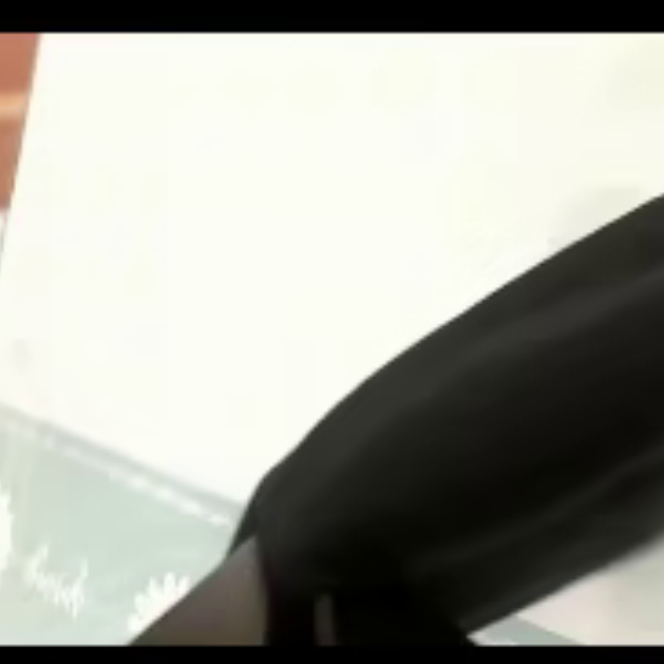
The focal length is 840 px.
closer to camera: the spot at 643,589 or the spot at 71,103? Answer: The spot at 643,589, I think.
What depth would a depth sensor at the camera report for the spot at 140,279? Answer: I'd say 27.4 inches.
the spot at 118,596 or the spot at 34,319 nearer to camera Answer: The spot at 118,596, I think.
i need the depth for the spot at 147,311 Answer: The spot at 147,311 sits about 27.0 inches away.
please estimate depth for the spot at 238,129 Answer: Maybe 25.1 inches.
